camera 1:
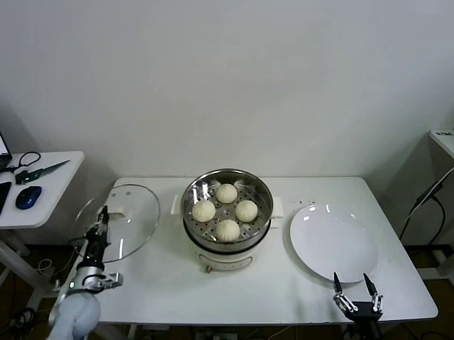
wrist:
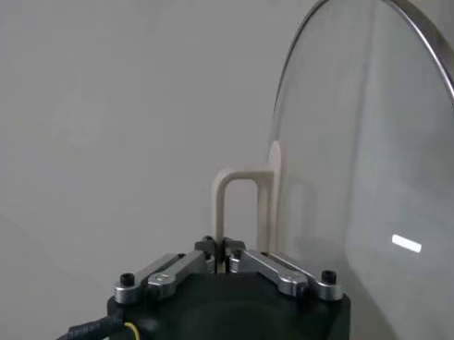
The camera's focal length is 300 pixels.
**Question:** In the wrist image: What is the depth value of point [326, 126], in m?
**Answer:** Depth: 0.529m.

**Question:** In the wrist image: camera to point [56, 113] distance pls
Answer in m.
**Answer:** I'd say 0.553m.

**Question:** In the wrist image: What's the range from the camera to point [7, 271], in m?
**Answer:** Its depth is about 0.621m.

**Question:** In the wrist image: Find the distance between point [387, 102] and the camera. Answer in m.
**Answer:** It's about 0.429m away.

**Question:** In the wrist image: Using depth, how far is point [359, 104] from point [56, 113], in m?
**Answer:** That's roughly 0.543m.

